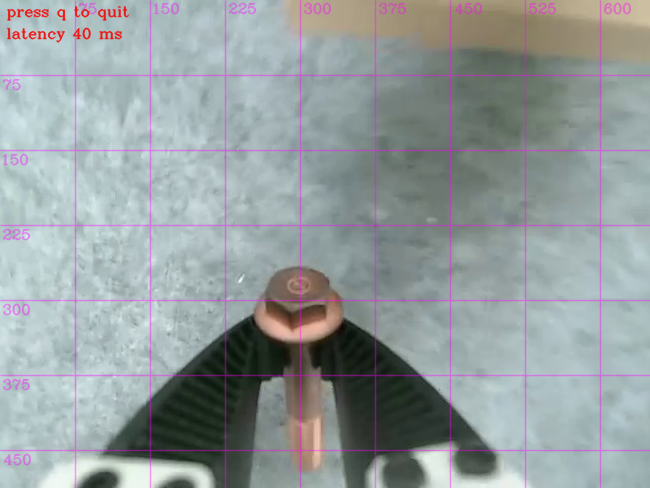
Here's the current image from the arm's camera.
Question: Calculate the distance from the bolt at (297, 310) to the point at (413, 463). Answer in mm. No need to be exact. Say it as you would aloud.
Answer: forty-four millimetres

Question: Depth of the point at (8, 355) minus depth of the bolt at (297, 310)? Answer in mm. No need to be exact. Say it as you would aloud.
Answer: seventy-seven millimetres

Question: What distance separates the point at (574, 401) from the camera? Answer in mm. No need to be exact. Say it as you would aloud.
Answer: two hundred twenty-nine millimetres

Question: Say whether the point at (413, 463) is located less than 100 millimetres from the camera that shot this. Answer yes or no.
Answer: yes

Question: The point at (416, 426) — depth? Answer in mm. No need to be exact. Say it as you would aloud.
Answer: eighty-five millimetres

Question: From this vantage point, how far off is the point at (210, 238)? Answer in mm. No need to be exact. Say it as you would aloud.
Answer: one hundred eighty-one millimetres

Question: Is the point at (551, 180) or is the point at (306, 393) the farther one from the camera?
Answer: the point at (551, 180)

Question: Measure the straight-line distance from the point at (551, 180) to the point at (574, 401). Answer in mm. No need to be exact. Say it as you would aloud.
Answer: one hundred fifteen millimetres

